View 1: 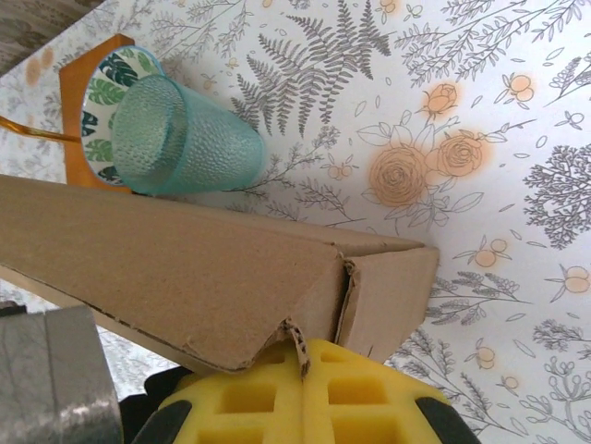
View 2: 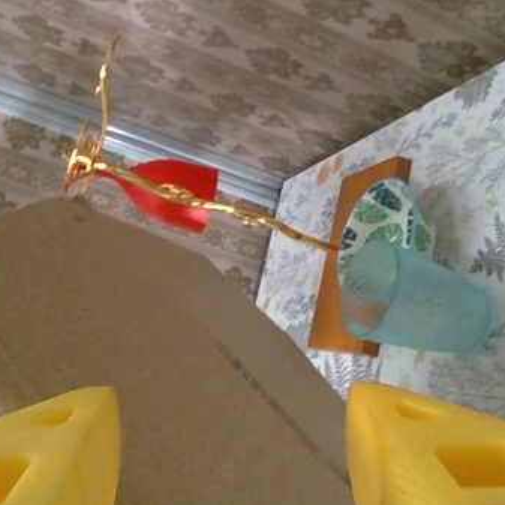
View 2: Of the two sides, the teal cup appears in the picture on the right.
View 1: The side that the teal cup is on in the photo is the left.
